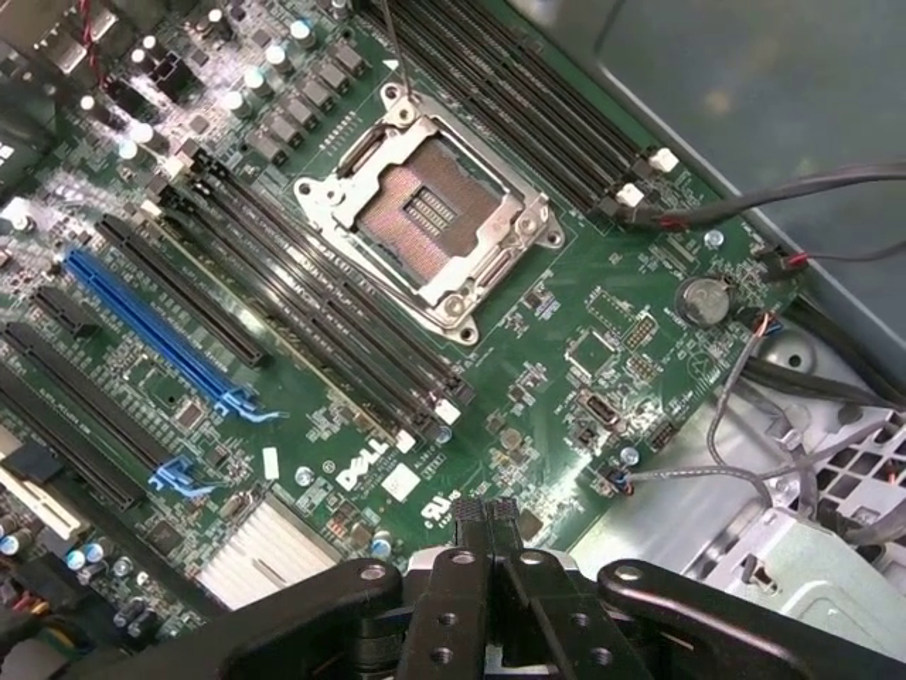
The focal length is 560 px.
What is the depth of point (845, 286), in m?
0.23
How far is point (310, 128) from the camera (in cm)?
24.0
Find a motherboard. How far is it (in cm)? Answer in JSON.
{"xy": [329, 293], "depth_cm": 23.9}
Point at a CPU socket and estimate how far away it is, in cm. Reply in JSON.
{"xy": [422, 206], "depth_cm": 24.0}
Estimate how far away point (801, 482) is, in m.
0.25
